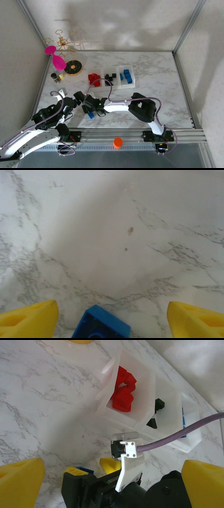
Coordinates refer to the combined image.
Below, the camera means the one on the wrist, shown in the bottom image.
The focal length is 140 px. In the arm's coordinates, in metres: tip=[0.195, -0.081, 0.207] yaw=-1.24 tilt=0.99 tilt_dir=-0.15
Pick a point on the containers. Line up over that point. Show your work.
Containers: at (143, 389)
Going straight down, the gripper lands at: (51, 466)
Error right in the picture ≈ 0.197 m
Error up in the picture ≈ 0.206 m
Picture right, in the arm's axes = (cos(yaw), sin(yaw)) = (cos(-1.24), sin(-1.24)) = (0.325, -0.946)
Picture up, in the arm's axes = (-sin(yaw), cos(yaw)) = (0.946, 0.325)
Move = error right · picture right + error up · picture up = 0.197 · (0.325, -0.946) + 0.206 · (0.946, 0.325) = (0.259, -0.119) m
New position = tip + move = (0.195, -0.081) + (0.259, -0.119) = (0.454, -0.200) m
Distance to move = √(0.259² + (-0.119)²) = 0.285 m
Lined up to begin with (within 0.02 m)? 0.285 ≥ 0.02, so no
